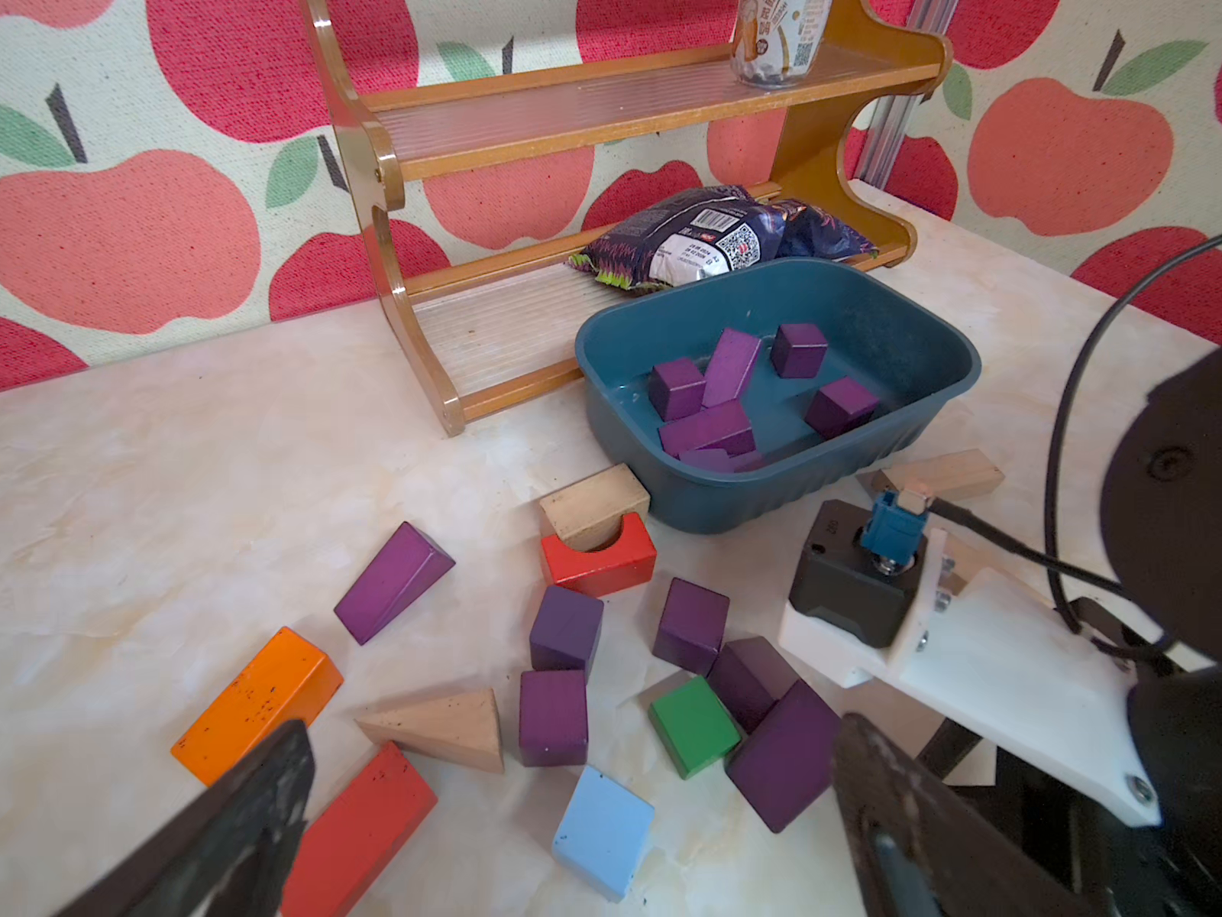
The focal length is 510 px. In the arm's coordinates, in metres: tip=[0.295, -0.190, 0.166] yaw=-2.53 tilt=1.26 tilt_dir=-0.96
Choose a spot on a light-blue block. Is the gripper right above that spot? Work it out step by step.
Light-blue block: pixel (608, 816)
Spot straight below the gripper: (565, 866)
Gap right in the picture ≈ 0.017 m
Gap up in the picture ≈ 0.014 m
Picture right, in the arm's axes = (cos(yaw), sin(yaw)) = (cos(-2.53), sin(-2.53)) = (-0.819, -0.574)
Picture up, in the arm's axes = (-sin(yaw), cos(yaw)) = (0.574, -0.819)
Move = gap right × picture right + gap up × picture up = 0.017 × (-0.819, -0.574) + 0.014 × (0.574, -0.819) = (-0.006, -0.021) m
Target = tip + move = (0.295, -0.190) + (-0.006, -0.021) = (0.289, -0.211) m
Length of the move = √((-0.006)² + (-0.021)²) = 0.022 m
Lined up (within 0.02 m)? 0.022 ≥ 0.02, so no
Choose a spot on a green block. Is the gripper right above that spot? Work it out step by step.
Green block: pixel (690, 717)
Spot straight below the gripper: (565, 866)
Gap right in the picture ≈ 0.057 m
Gap up in the picture ≈ 0.052 m
Picture right, in the arm's axes = (cos(yaw), sin(yaw)) = (cos(-2.53), sin(-2.53)) = (-0.819, -0.574)
Picture up, in the arm's axes = (-sin(yaw), cos(yaw)) = (0.574, -0.819)
Move = gap right × picture right + gap up × picture up = 0.057 × (-0.819, -0.574) + 0.052 × (0.574, -0.819) = (-0.017, -0.075) m
Target = tip + move = (0.295, -0.190) + (-0.017, -0.075) = (0.278, -0.265) m
Length of the move = √((-0.017)² + (-0.075)²) = 0.077 m
Lined up (within 0.02 m)? 0.077 ≥ 0.02, so no
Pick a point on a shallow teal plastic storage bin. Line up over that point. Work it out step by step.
Shallow teal plastic storage bin: pixel (893, 345)
Spot straight below the gripper: (565, 866)
Gap right in the picture ≈ 0.238 m
Gap up in the picture ≈ 0.280 m
Picture right, in the arm's axes = (cos(yaw), sin(yaw)) = (cos(-2.53), sin(-2.53)) = (-0.819, -0.574)
Picture up, in the arm's axes = (-sin(yaw), cos(yaw)) = (0.574, -0.819)
Move = gap right × picture right + gap up × picture up = 0.238 × (-0.819, -0.574) + 0.280 × (0.574, -0.819) = (-0.034, -0.366) m
Target = tip + move = (0.295, -0.190) + (-0.034, -0.366) = (0.261, -0.556) m
Length of the move = √((-0.034)² + (-0.366)²) = 0.368 m
Lined up to begin with (within 0.02 m)? 0.368 ≥ 0.02, so no
